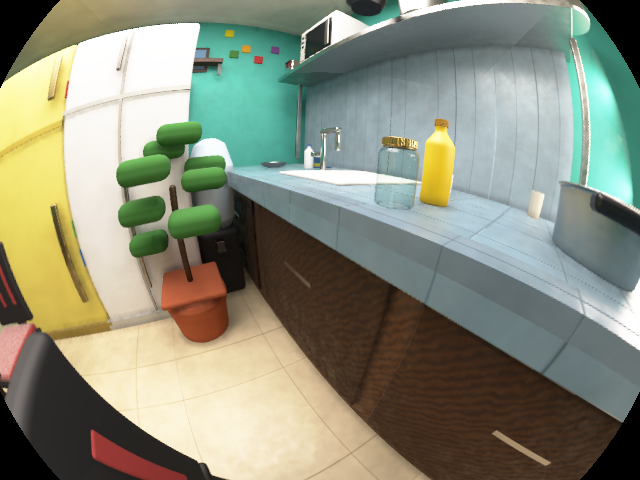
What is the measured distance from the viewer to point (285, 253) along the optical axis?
0.980m

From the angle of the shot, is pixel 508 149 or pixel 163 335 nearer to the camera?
pixel 508 149

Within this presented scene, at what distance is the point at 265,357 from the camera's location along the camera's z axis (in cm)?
108.4

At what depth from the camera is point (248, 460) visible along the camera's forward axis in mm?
510

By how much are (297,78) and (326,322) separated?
2403 mm

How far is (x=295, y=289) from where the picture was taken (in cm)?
96.7

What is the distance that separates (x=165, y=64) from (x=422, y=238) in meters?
1.550

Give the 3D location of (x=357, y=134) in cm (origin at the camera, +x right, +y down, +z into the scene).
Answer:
(34.8, -98.0, 179.7)

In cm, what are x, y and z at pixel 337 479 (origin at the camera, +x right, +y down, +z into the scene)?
(7.0, 95.8, 45.9)

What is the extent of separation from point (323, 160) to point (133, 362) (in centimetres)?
188.7

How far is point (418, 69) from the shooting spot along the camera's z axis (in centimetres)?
110.5

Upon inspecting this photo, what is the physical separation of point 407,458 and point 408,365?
23.74 inches

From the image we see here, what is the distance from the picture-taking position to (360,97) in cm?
164.1

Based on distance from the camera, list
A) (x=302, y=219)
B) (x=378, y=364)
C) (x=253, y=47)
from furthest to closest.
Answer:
1. (x=253, y=47)
2. (x=378, y=364)
3. (x=302, y=219)

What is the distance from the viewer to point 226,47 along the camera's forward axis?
1676 millimetres

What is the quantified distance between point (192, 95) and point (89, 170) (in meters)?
1.659

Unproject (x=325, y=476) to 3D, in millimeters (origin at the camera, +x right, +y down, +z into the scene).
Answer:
(22, 950, 473)

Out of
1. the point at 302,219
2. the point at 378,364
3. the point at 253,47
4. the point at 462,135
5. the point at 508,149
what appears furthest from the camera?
the point at 253,47

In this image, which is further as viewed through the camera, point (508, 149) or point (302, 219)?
point (508, 149)

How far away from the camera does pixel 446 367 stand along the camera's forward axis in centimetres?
36.5

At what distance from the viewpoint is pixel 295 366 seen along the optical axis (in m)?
1.044

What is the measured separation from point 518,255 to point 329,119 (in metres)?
2.249

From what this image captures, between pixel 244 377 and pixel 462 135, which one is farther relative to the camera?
pixel 462 135
